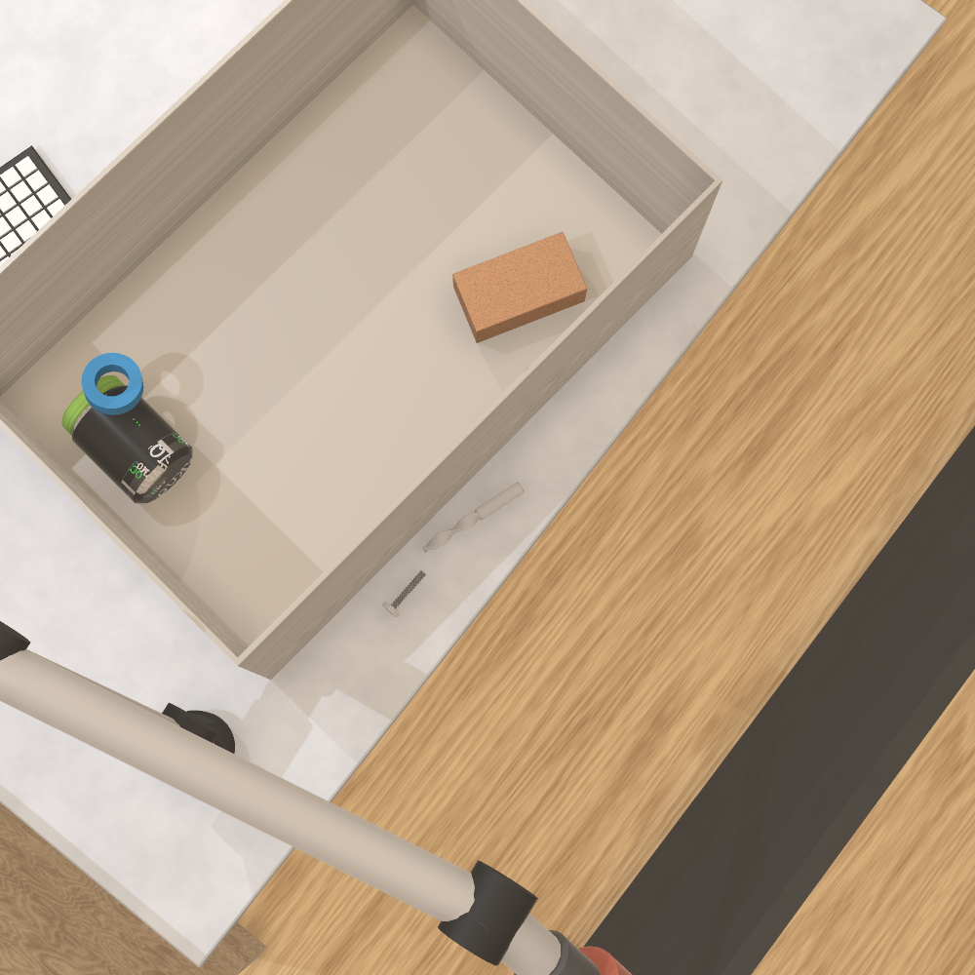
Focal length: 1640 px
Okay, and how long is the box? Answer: 0.12 m
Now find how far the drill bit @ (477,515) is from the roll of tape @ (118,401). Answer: 0.36 m
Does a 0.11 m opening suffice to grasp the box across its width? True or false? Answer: true
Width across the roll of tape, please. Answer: 0.06 m
